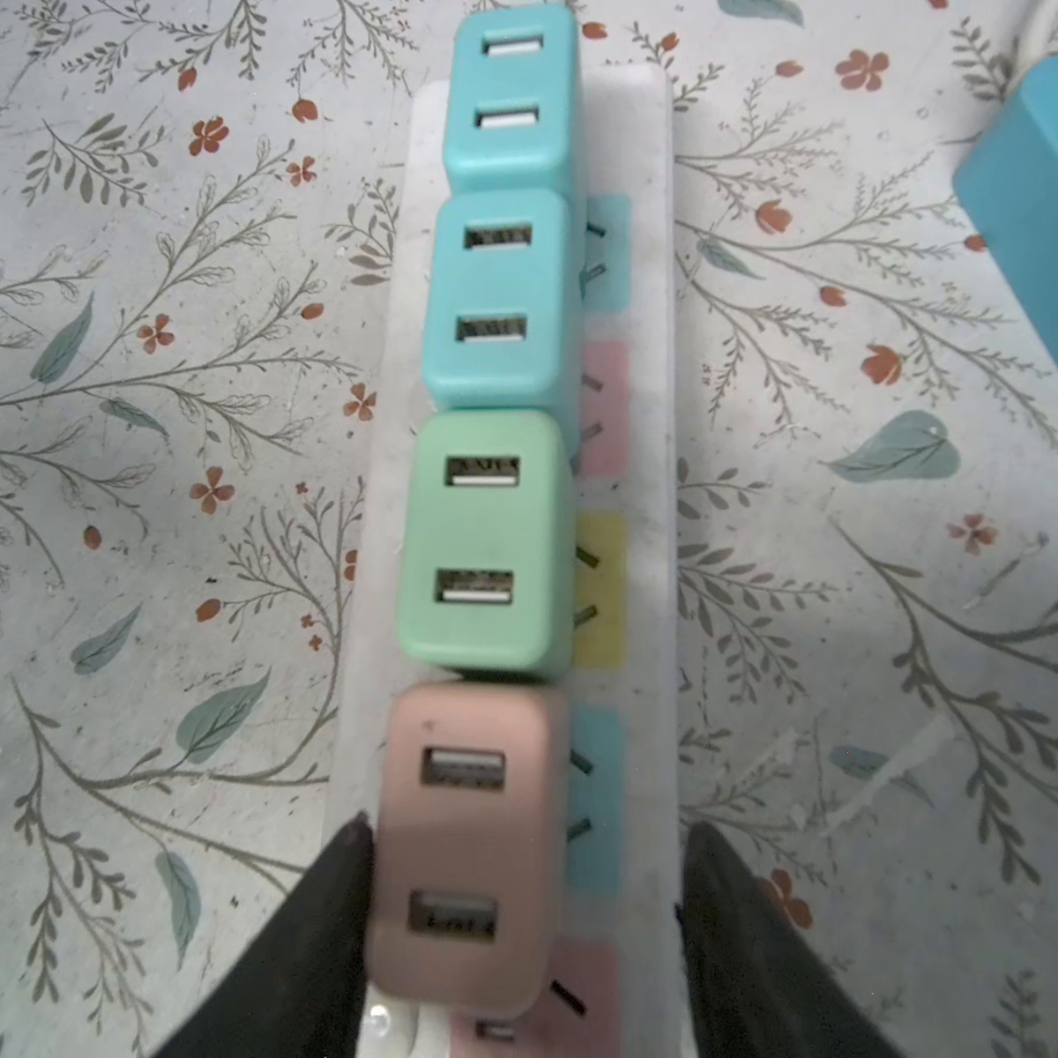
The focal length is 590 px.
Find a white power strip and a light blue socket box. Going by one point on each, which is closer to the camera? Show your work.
White power strip: pixel (629, 134), depth ≈ 16.6 cm
Light blue socket box: pixel (505, 280), depth ≈ 10.6 cm
Depths: 10.6 < 16.6
Closer to the camera: light blue socket box
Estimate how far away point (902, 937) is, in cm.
13.8
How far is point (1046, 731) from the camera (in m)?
0.144
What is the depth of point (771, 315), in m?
0.180
